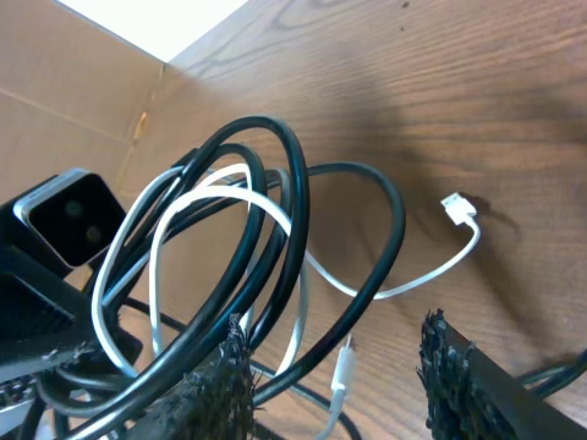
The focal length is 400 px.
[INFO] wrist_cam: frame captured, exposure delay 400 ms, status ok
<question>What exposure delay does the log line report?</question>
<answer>400 ms</answer>
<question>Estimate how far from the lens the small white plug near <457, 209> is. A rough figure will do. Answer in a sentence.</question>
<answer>That's 24 cm.</answer>
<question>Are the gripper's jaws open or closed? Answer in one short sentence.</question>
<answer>The gripper is open, with a clear gap between its two fingers.</answer>
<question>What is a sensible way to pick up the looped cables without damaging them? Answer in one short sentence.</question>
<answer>Grasp the bundle gently and lift it slowly, without yanking on the connectors or bending the cables sharply.</answer>
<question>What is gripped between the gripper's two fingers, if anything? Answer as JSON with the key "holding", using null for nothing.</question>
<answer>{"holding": null}</answer>
